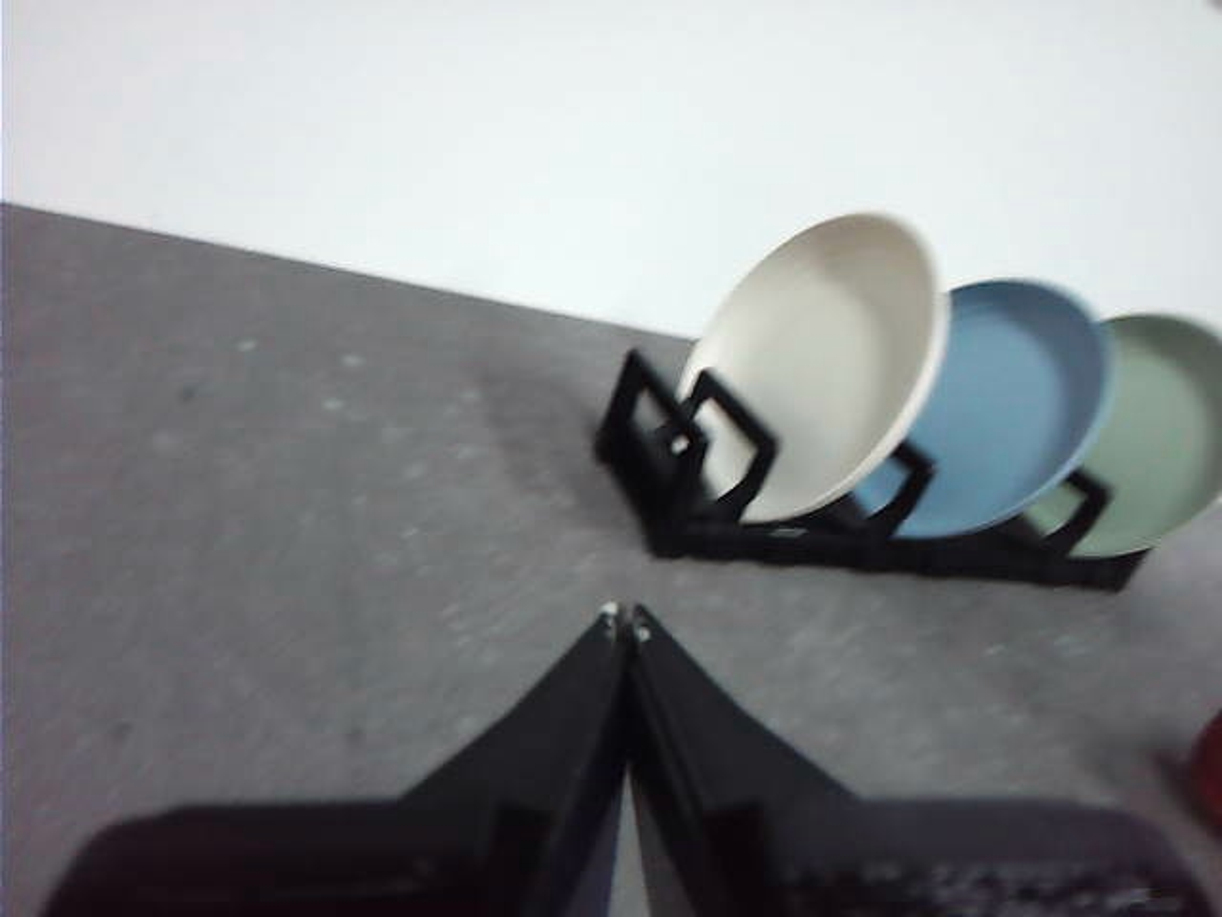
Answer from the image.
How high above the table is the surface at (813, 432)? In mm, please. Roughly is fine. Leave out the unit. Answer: 71
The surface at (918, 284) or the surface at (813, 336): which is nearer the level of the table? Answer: surface at (813, 336)
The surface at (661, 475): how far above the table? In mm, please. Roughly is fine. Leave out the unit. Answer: 35
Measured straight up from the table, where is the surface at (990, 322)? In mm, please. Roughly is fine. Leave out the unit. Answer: 149
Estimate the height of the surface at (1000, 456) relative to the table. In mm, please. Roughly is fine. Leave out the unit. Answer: 87
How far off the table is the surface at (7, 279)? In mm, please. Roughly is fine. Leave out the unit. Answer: 0
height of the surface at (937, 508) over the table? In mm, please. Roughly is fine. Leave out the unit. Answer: 47
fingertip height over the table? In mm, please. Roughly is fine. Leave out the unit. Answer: 162
